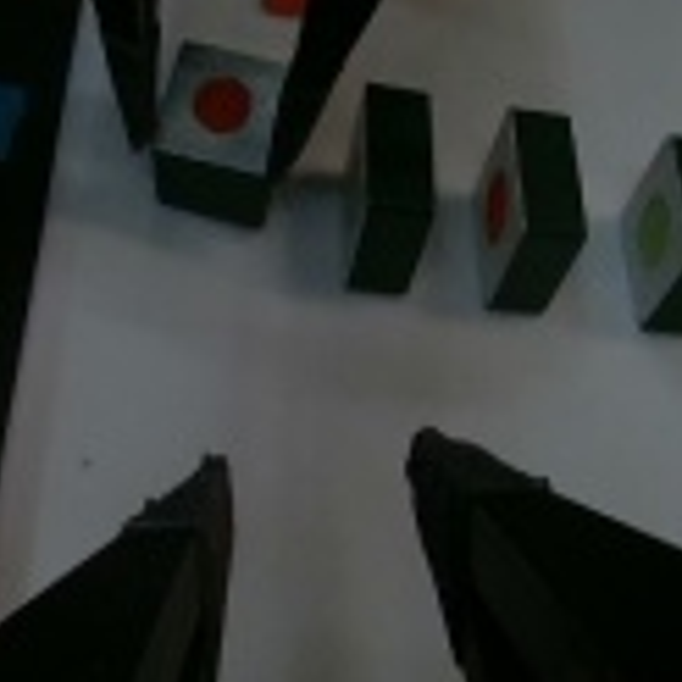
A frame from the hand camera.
1. What's the distance from my viewpoint to the others seen at [535, 213]?
The camera sees the others seen at [535, 213] at a depth of 0.252 m.
2. How far would I have to move to get from the point at [274, 246] to the others seen at [535, 213] in a straight line?
A straight line from the point at [274, 246] to the others seen at [535, 213] would be 0.082 m long.
3. For this image, determine the depth of the point at [651, 119].
The estimated depth of the point at [651, 119] from the camera is 0.326 m.
4. What depth would a depth sensor at the camera report for the point at [274, 485]?
Relative to the camera, the point at [274, 485] sits at a depth of 0.247 m.
5. What's the distance from my viewpoint to the point at [274, 246]?
The estimated depth of the point at [274, 246] from the camera is 0.276 m.
6. depth of the point at [501, 396]
The depth of the point at [501, 396] is 0.271 m.
